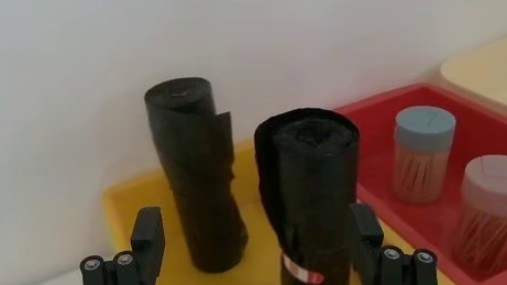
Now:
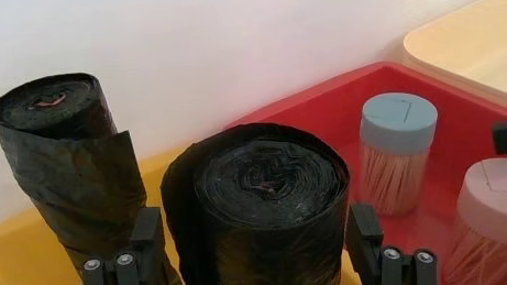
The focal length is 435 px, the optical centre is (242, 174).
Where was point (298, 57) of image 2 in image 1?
[350, 76]
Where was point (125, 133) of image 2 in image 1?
[226, 113]
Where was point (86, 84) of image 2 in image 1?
[201, 84]
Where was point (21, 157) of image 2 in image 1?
[161, 126]
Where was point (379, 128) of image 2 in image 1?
[408, 131]
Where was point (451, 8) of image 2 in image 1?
[488, 40]
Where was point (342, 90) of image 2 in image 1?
[385, 104]
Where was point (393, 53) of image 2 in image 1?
[431, 77]
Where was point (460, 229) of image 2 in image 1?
[463, 206]
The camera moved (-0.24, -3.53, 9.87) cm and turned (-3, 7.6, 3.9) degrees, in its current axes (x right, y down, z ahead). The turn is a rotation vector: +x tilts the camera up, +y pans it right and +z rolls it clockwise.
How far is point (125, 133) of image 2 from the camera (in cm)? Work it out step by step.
Match in image 1: (226, 113)
Lens distortion: small
With the camera's turn undone = (226, 113) rotated by (3, -7.6, -3.9) degrees = (162, 92)
Parallax in y = 92 - 133 = -41 px
Pixels from centre = 92 - 174 = -82 px
Depth = (focal length × move down - pixels from centre × move ahead) / parallax = (435 × (-3.53) - (-82) × 9.87) / (-41) = (-1535.55 - (-809.34)) / (-41) = -726.21 / (-41) = 17.7 cm
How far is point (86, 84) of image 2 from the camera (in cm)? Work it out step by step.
Match in image 1: (201, 84)
Lens distortion: small
With the camera's turn undone = (201, 84) rotated by (3, -7.6, -3.9) degrees = (134, 63)
Parallax in x = 134 - 86 = 48 px
Pixels from centre = 134 - 242 = -108 px
Depth = (focal length × move right - pixels from centre × move ahead) / parallax = (435 × (-0.24) - (-108) × 9.87) / 48 = (-104.4 - (-1065.96)) / 48 = 961.56 / 48 = 20.0 cm
